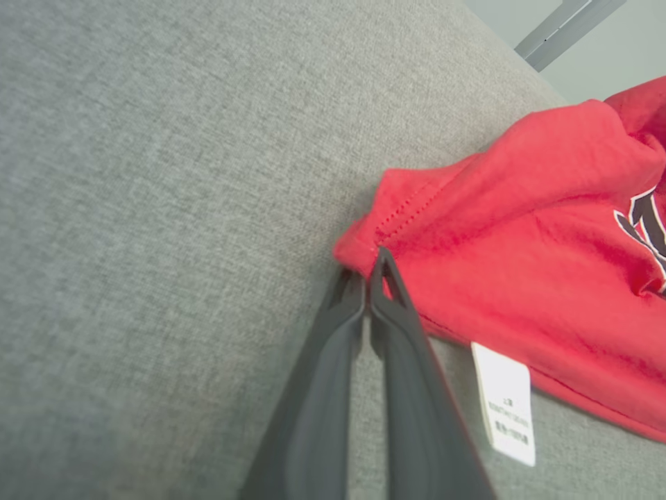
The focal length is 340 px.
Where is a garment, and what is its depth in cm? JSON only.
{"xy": [576, 244], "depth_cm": 17.5}
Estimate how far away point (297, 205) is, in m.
0.11
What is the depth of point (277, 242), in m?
0.10
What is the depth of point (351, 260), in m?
0.10
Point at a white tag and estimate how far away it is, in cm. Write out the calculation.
Location: (502, 373)
Opposite edges: (499, 354), (516, 459)
Apparent span = √((516 - 499)² + (459 - 354)²) = 106 px
True span ≈ 3.3 cm
Distance from the camera = focal length · true span / apparent span = 340 · 3.3 / 106 = 10.6 cm
